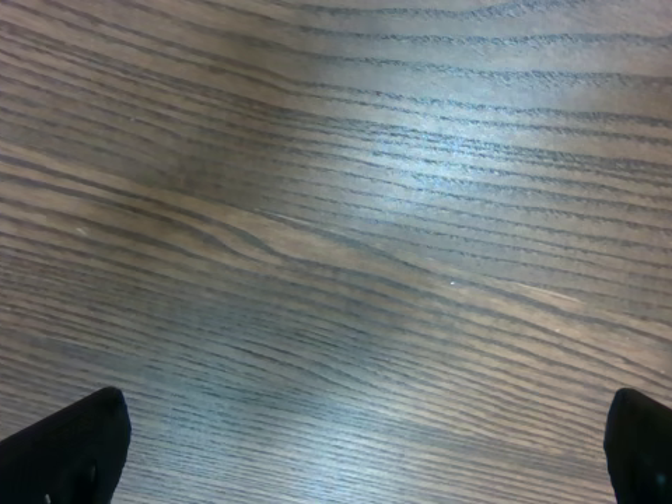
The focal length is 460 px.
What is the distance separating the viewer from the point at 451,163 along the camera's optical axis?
0.175m

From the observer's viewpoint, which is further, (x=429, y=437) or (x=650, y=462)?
(x=429, y=437)

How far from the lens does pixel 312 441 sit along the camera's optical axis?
0.655 feet

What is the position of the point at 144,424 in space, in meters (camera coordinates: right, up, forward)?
(-0.080, -0.073, 0.196)

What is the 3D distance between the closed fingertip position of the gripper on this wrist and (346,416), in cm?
10.9

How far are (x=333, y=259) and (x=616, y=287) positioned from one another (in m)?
0.123

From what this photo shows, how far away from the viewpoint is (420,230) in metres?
0.181

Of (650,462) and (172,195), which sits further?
(172,195)

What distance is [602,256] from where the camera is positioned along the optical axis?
18.5 cm

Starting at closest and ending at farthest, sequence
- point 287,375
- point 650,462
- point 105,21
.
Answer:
point 650,462
point 105,21
point 287,375

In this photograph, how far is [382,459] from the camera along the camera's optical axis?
0.203m

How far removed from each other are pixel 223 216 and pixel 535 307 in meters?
0.134

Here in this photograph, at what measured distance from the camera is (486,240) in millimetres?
182

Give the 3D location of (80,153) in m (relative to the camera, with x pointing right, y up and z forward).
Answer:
(-0.093, 0.036, 0.171)

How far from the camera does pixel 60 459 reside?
8.0 cm

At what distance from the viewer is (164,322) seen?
0.186m

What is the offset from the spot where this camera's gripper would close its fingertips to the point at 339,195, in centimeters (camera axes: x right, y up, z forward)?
(-0.3, 5.6, 8.2)

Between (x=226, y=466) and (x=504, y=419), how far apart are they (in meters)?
0.126

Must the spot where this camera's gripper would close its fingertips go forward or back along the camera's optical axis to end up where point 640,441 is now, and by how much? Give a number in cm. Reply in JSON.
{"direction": "back", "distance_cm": 2.2}

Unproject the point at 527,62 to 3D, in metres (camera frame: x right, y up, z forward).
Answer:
(0.073, 0.072, 0.168)

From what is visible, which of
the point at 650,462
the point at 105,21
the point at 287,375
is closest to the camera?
the point at 650,462

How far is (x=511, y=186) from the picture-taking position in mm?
178

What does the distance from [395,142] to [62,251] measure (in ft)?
0.440

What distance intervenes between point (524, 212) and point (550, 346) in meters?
0.062

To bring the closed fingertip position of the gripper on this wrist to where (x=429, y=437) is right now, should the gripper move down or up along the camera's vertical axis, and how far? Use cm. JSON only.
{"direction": "down", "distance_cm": 4.9}

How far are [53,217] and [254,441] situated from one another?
0.396ft

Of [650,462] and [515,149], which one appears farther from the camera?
[515,149]
